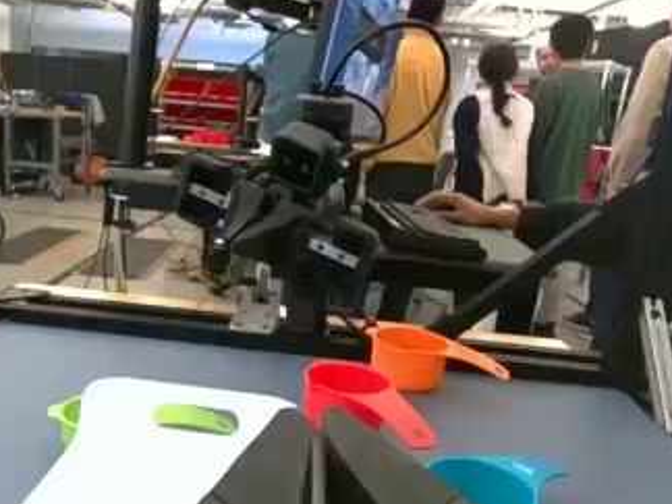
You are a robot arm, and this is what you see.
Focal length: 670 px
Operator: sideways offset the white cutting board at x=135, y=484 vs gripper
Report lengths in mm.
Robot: left 85
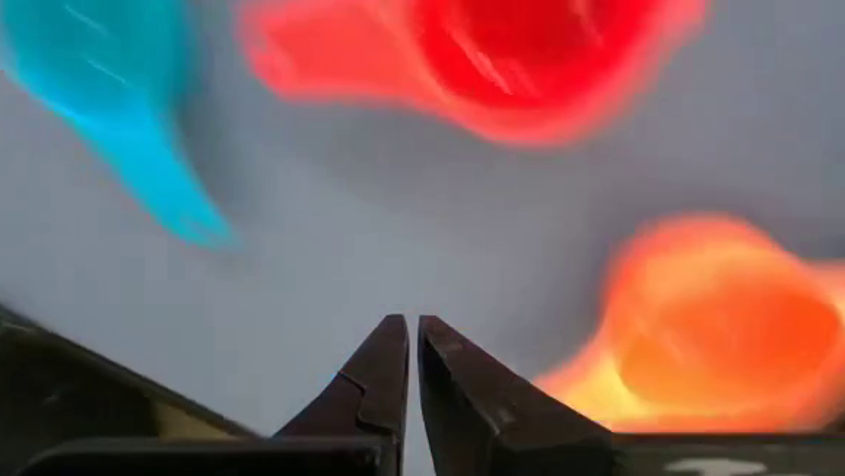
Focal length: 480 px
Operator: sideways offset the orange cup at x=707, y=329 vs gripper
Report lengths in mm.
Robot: right 132
